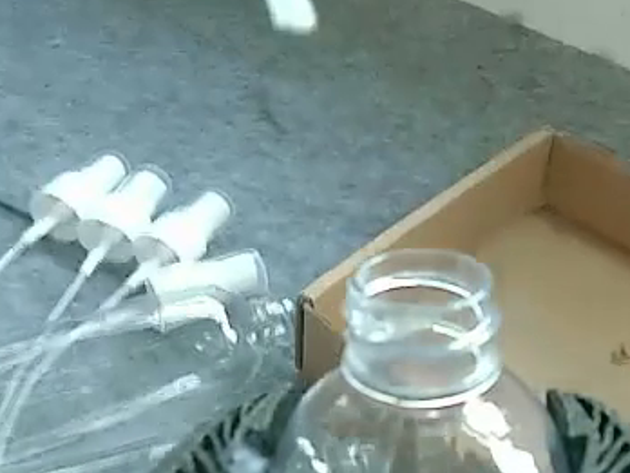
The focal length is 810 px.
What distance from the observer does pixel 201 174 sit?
1.227ft

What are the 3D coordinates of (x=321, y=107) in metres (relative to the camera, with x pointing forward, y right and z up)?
(0.420, 0.003, 0.065)

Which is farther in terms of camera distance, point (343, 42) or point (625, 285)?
point (343, 42)

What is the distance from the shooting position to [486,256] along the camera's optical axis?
33.8 cm

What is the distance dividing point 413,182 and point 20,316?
172 millimetres

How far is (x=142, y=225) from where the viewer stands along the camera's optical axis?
326 mm

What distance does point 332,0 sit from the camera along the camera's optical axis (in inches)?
19.95

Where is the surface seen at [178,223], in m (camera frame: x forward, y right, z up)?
(0.320, -0.051, 0.005)

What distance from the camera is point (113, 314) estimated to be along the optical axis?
1.017 feet

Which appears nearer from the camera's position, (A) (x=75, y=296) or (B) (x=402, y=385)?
(B) (x=402, y=385)

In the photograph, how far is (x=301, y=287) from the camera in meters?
0.324

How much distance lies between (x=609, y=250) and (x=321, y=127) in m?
0.152

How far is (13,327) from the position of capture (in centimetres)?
30.5

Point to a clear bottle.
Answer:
(419, 330)

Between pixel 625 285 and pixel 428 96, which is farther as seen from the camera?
pixel 428 96

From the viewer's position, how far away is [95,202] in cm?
33.3

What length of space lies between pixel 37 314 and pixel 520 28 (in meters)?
0.332

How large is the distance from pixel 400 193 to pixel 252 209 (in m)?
0.067
